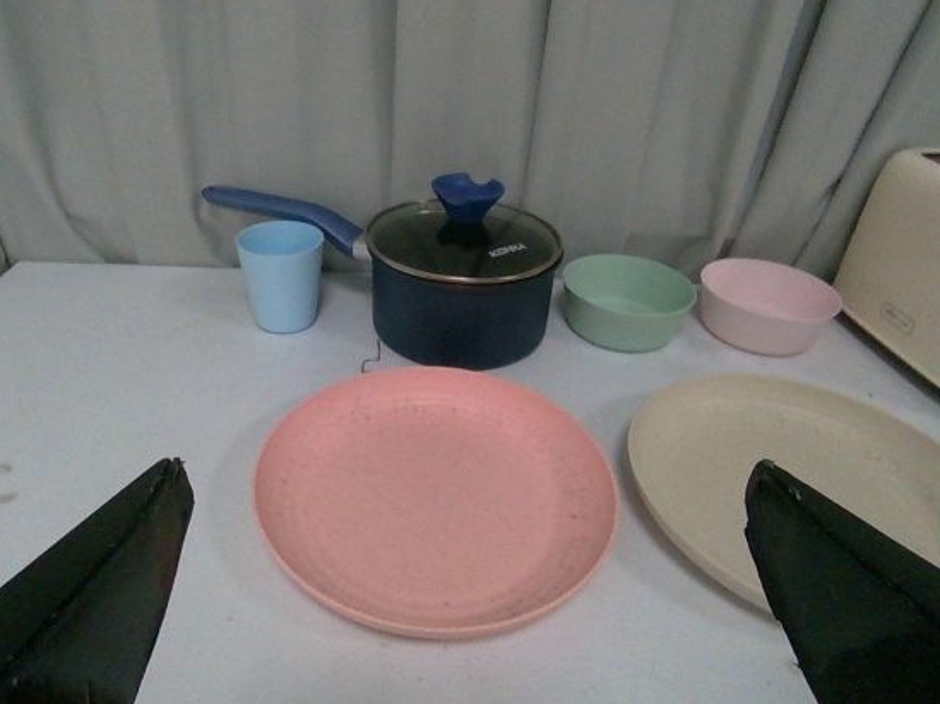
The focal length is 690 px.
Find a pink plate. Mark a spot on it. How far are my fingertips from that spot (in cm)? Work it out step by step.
Where the fingertips would meet: at (451, 465), depth ≈ 10.2 cm
Pink plate: at (435, 501), depth ≈ 44.6 cm
Ahead = object depth - fingertip depth = 44.6 - 10.2 = 34.4 cm
Right of the fingertips ≈ 2.0 cm
Down from the fingertips ≈ 9.5 cm
Straight-line distance = √(ahead² + right² + down²) = √(34.4² + 2.0² + 9.5²) = 35.7 cm
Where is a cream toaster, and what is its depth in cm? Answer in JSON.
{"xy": [889, 276], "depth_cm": 60.0}
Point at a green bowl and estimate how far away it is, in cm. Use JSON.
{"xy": [653, 293], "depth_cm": 66.0}
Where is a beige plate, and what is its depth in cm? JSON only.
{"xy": [697, 439], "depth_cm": 49.8}
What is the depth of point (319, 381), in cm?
56.7
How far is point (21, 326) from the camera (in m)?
0.623
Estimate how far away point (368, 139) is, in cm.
62.6
